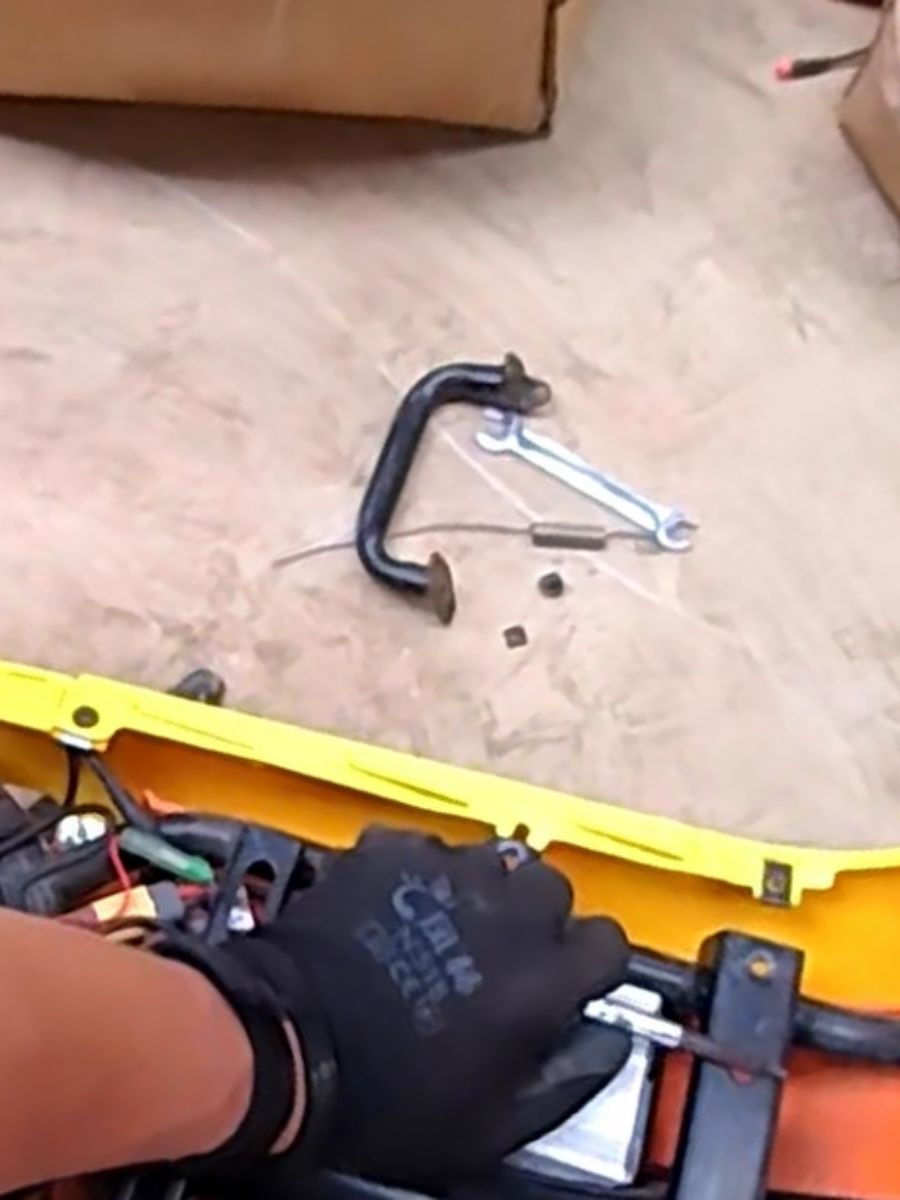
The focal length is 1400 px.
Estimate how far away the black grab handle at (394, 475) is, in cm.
76.1
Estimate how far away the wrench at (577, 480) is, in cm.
77.0
